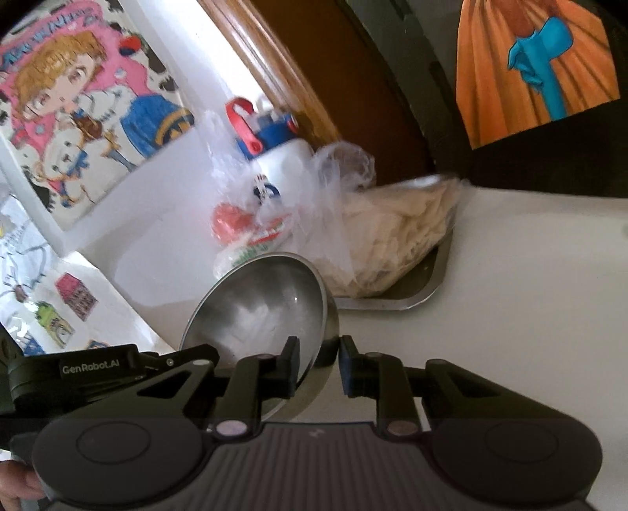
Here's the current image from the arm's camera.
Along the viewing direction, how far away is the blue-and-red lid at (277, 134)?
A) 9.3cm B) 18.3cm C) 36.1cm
C
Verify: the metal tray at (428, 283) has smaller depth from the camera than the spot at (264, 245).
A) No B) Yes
B
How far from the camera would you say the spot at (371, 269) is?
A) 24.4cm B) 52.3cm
A
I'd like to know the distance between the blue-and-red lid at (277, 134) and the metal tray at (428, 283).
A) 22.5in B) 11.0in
B
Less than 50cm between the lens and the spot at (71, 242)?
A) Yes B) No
A
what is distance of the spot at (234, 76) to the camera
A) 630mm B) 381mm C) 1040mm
B
